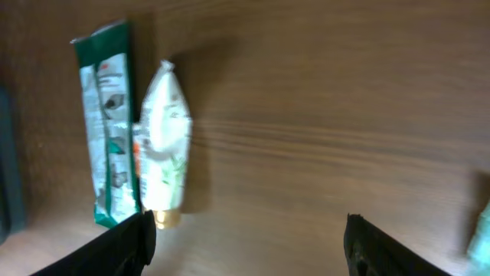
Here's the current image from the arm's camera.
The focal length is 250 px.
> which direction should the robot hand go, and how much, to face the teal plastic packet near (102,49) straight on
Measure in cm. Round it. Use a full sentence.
Aligning the claw with the teal plastic packet near (102,49) in the tool frame takes 21 cm left and 4 cm up.
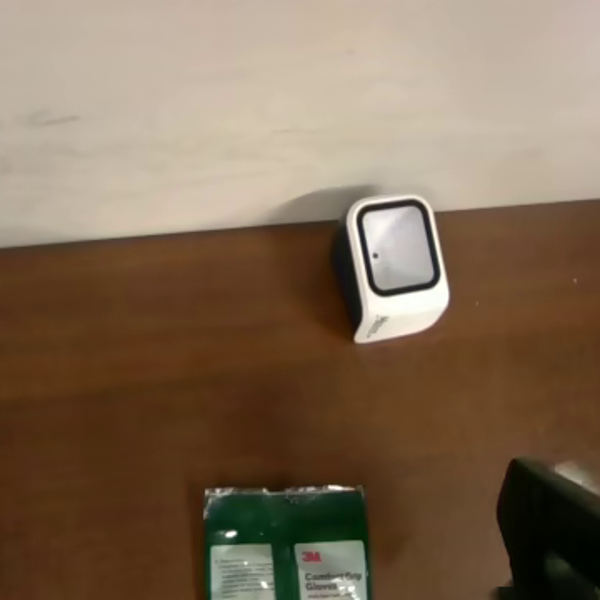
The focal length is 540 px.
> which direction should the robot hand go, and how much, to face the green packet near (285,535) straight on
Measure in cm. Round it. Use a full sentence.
Aligning the claw with the green packet near (285,535) in the tool frame takes 4 cm right and 30 cm down.
